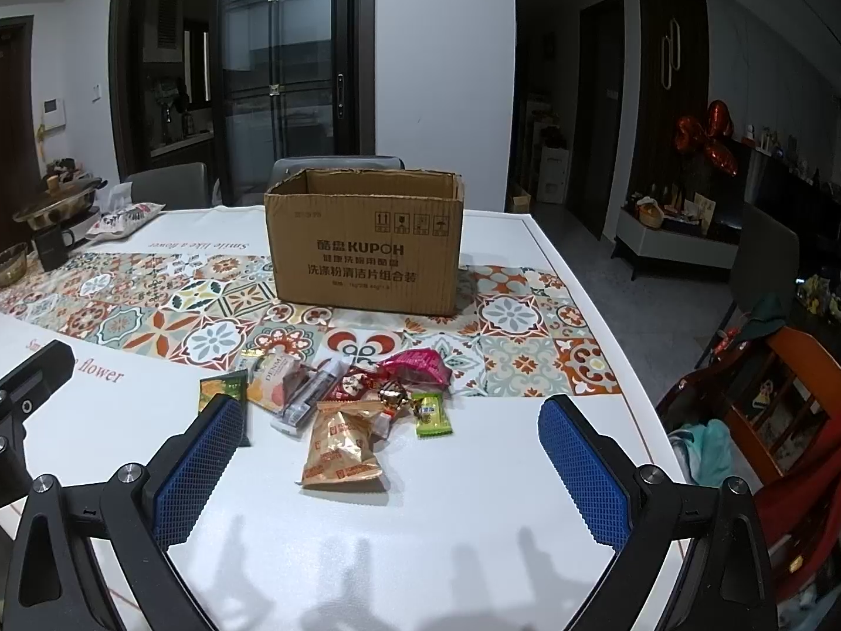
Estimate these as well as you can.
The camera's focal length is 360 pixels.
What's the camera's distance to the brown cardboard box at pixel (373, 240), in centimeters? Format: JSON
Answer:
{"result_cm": 40.8}
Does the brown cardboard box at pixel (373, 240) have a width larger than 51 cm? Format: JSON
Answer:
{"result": false}
